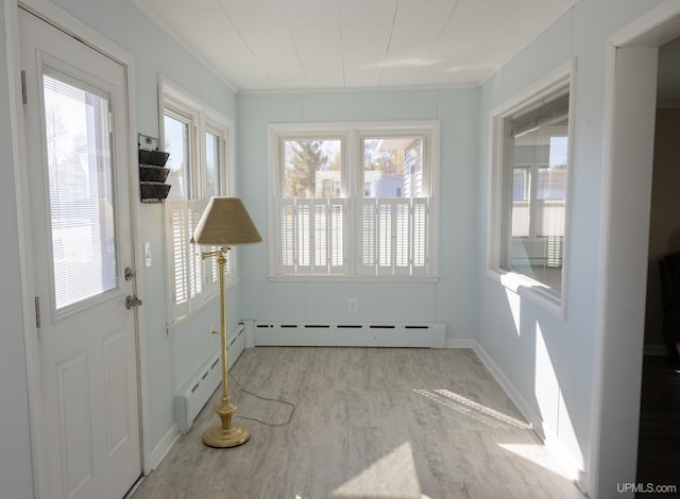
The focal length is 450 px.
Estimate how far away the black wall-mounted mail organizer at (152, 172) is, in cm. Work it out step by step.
Endpoints: (152, 137), (155, 203)
Physical size ~ 35.6 cm
Apparent size = sqrt((155 - 152)**2 + (203 - 137)**2) = 66 px
Depth = focal length * physical size / apparent size = 450 * 35.6 / 66 = 242.7 cm
